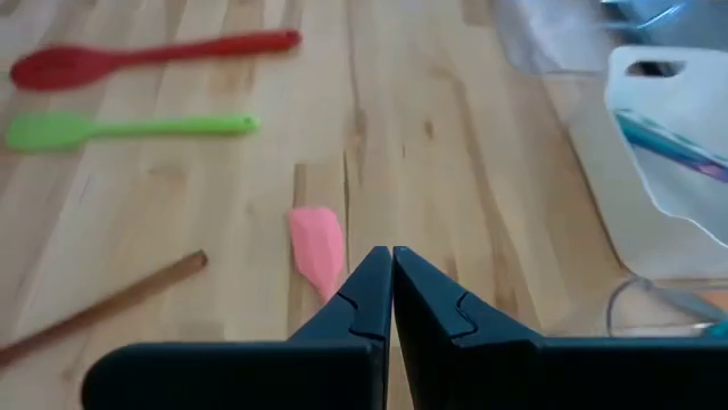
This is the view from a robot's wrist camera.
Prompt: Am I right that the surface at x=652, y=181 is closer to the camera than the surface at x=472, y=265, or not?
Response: no

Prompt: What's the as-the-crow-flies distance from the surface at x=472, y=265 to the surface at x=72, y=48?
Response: 42.7 cm

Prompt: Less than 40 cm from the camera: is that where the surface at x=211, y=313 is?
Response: yes

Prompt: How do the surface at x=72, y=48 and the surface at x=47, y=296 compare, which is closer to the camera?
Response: the surface at x=47, y=296

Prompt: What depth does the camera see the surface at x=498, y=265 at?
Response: 30.1 cm

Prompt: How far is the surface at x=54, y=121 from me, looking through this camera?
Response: 32.2 cm

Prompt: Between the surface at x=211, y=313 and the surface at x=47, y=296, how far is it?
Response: 11.2 cm

